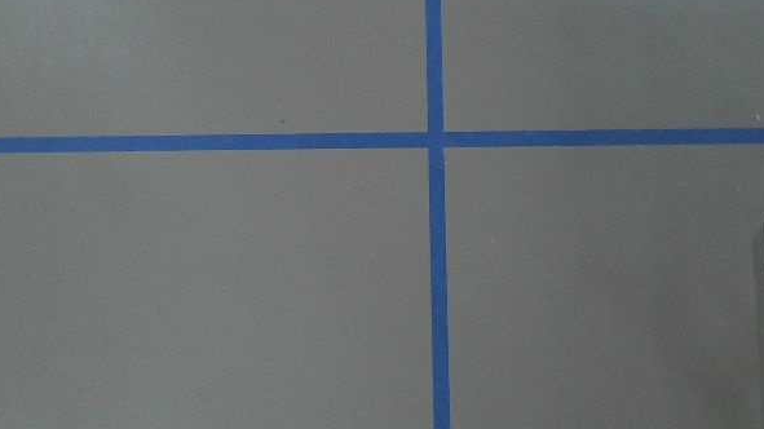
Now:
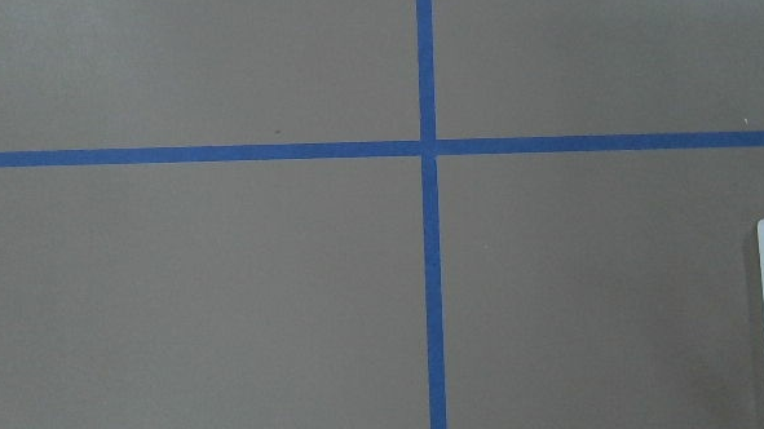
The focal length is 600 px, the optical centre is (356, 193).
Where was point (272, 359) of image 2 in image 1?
[274, 352]
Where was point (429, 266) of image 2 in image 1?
[435, 260]
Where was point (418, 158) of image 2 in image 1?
[425, 150]
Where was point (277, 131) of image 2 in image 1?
[282, 120]
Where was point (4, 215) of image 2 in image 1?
[4, 202]
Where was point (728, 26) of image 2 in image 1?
[741, 21]
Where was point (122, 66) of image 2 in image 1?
[125, 52]
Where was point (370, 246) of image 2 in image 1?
[375, 238]
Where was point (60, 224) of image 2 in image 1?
[60, 212]
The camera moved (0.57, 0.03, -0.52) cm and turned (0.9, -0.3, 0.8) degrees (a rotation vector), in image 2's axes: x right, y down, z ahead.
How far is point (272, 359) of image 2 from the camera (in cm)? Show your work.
Match in image 1: (274, 352)
Lens distortion: small
With the camera's turn undone = (274, 352) rotated by (-0.9, 0.3, -0.8) degrees = (279, 363)
Parallax in x = 279 - 272 = 7 px, too small to triangulate
Depth by eye: about 37.9 cm
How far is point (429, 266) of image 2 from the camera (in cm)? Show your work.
Match in image 1: (435, 260)
Lens distortion: small
With the camera's turn undone = (435, 260) rotated by (-0.9, 0.3, -0.8) degrees = (439, 268)
Parallax in x = 439 - 429 = 10 px
Pixels from centre = 439 - 356 = 83 px
Depth = (focal length * move right - pixels from centre * move ahead) / parallax = (600 * 0.57 - 83 * (-0.52)) / 10 = (342 - (-43.16)) / 10 = 385.16 / 10 = 38.5 cm
